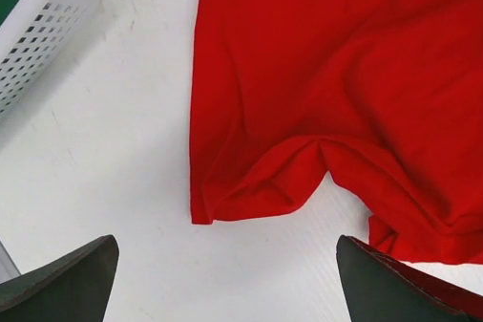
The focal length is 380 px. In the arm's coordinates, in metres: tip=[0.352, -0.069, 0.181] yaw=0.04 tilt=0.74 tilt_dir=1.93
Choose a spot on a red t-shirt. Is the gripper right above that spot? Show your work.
Red t-shirt: pixel (383, 77)
Spot straight below the gripper: (281, 188)
Gap right in the picture ≈ 0.068 m
Gap up in the picture ≈ 0.079 m
Picture right, in the arm's axes = (cos(yaw), sin(yaw)) = (cos(0.04), sin(0.04)) = (0.999, 0.040)
Picture up, in the arm's axes = (-sin(yaw), cos(yaw)) = (-0.040, 0.999)
Move = gap right · picture right + gap up · picture up = 0.068 · (0.999, 0.040) + 0.079 · (-0.040, 0.999) = (0.065, 0.082) m
New position = tip + move = (0.352, -0.069) + (0.065, 0.082) = (0.417, 0.013) m
Distance to move = √(0.065² + 0.082²) = 0.105 m
Lined up (within 0.02 m)? 0.105 ≥ 0.02, so no
